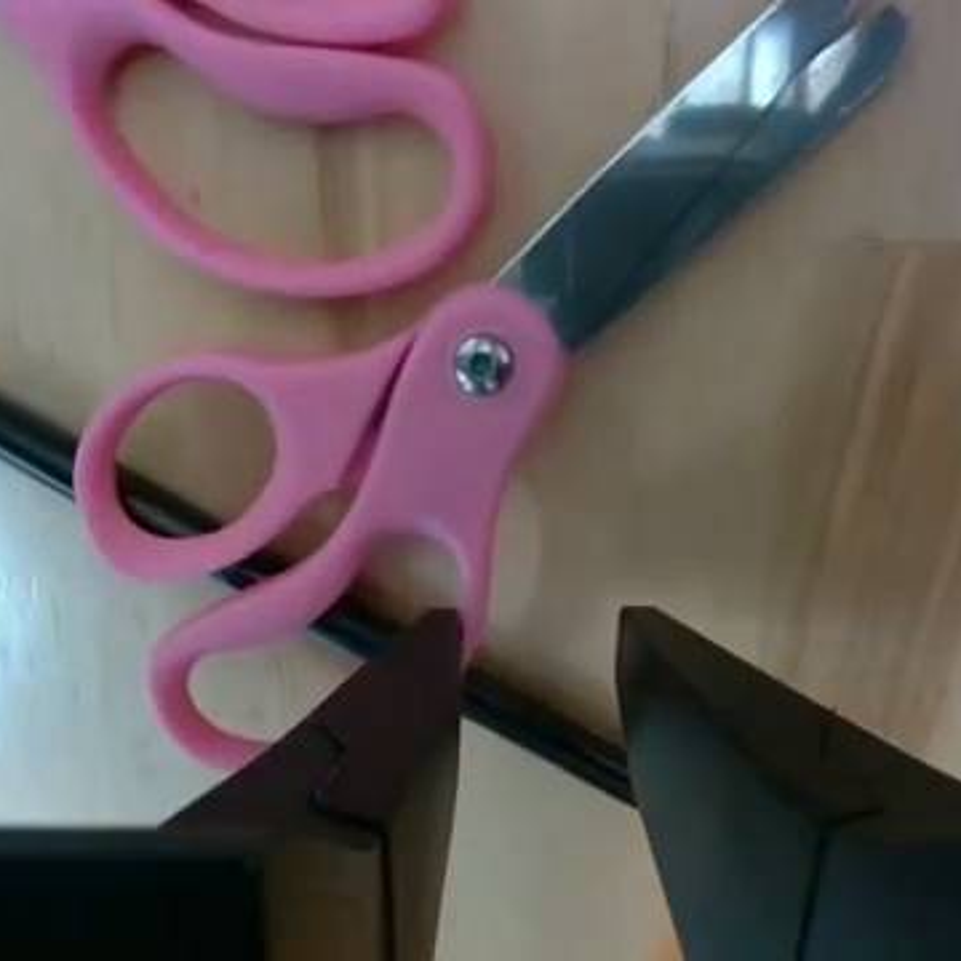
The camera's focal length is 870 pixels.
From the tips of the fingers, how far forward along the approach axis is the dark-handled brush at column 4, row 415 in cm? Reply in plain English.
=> 2.4 cm ahead.
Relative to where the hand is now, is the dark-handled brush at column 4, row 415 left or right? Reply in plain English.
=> The answer is left.
